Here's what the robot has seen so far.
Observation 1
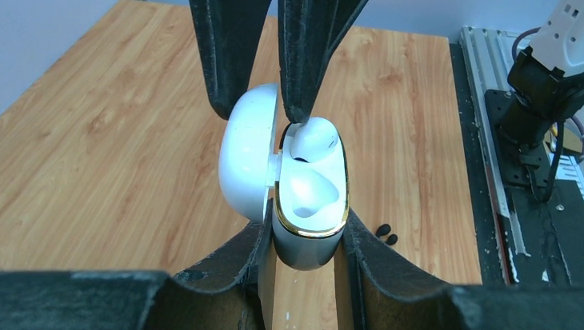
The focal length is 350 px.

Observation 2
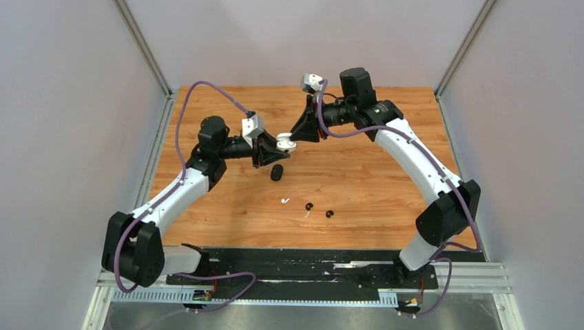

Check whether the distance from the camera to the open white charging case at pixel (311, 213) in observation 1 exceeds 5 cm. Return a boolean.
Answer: True
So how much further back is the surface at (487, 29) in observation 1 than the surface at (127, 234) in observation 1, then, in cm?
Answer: 28.0 cm.
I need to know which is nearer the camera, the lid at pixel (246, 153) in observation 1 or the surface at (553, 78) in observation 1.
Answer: The lid at pixel (246, 153) in observation 1.
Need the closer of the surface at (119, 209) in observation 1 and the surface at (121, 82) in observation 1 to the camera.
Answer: The surface at (119, 209) in observation 1.
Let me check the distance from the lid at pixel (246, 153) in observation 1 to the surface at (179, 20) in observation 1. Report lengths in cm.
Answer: 72.7 cm.
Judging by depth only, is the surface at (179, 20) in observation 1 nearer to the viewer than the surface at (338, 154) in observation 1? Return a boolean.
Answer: False
